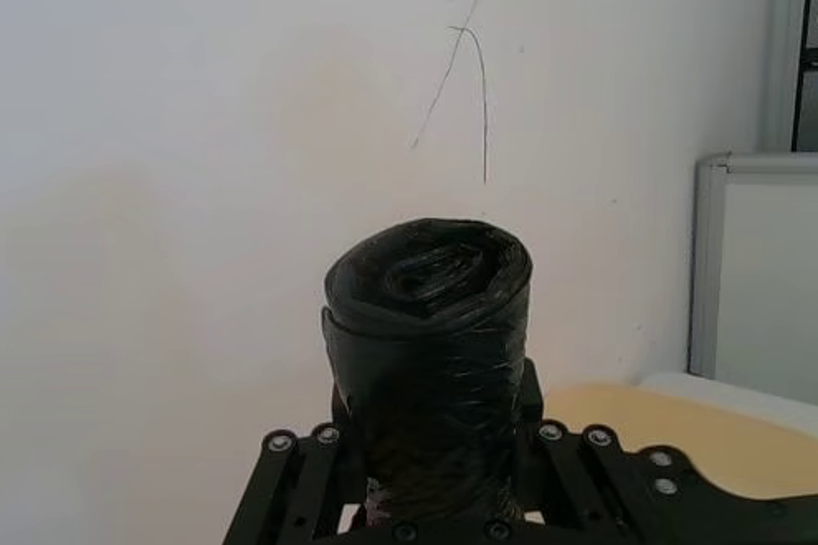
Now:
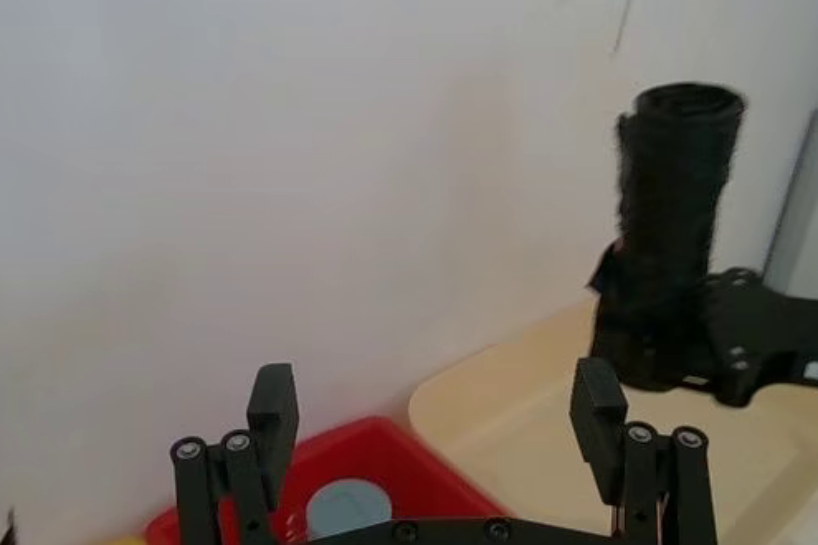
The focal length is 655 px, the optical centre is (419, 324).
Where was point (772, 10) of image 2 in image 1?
[629, 90]
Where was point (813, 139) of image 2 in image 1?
[701, 190]
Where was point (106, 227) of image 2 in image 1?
out of view
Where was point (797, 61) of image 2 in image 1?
[665, 127]
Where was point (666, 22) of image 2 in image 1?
[528, 134]
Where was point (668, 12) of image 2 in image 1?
[527, 125]
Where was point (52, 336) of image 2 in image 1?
out of view
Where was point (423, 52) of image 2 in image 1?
[275, 249]
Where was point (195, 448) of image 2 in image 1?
on the gripper
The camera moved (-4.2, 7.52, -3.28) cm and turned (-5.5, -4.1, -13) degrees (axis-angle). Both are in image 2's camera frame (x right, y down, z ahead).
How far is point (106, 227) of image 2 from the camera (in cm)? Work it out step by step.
Same point in image 1: out of view, so can't triangulate
Estimated depth ≈ 32.2 cm
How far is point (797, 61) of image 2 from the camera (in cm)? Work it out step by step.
Same point in image 1: (665, 127)
Lens distortion: small
Corrected for the turn = (665, 127) rotated by (5.5, 4.1, 13) degrees = (777, 120)
Shift in y = 120 - 61 = 59 px
Pixels from centre = 120 - 324 = -204 px
Depth = (focal length * move down - pixels from centre * move ahead) / shift = (655 * 7.52 - (-204) * (-3.28)) / 59 = (4925.6 - 669.12) / 59 = 4256.48 / 59 = 72.1 cm
